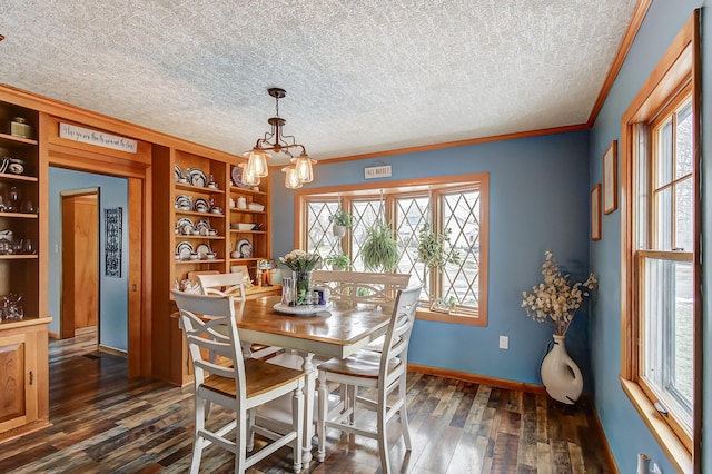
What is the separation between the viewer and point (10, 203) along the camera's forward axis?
259cm

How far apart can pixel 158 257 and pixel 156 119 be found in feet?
4.14

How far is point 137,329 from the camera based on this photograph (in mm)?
3432

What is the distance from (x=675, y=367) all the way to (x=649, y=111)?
1056 millimetres

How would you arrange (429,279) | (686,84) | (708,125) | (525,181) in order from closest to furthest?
(708,125)
(686,84)
(525,181)
(429,279)

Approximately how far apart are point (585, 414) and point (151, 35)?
3642 mm

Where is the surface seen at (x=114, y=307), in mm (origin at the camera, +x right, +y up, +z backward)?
(-2736, -799, -4148)

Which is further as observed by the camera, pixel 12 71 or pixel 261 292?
pixel 261 292

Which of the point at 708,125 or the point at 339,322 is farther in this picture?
the point at 339,322

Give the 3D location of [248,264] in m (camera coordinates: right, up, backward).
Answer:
(-1.32, -0.33, -4.50)

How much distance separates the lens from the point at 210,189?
12.6 feet

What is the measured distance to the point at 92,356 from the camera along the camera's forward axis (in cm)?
406

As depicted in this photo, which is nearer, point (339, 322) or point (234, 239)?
point (339, 322)

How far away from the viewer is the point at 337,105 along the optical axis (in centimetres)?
262

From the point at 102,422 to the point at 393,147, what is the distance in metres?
3.31

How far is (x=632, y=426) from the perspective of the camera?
1688 millimetres

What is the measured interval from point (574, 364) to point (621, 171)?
5.28 feet

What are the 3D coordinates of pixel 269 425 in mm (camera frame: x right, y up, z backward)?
(-535, -1170, -2277)

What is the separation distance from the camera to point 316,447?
2.27m

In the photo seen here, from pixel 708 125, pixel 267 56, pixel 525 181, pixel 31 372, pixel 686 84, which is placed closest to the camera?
pixel 708 125

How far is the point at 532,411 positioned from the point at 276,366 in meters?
2.00

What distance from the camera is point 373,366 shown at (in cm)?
221

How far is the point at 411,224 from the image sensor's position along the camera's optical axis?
3.96m
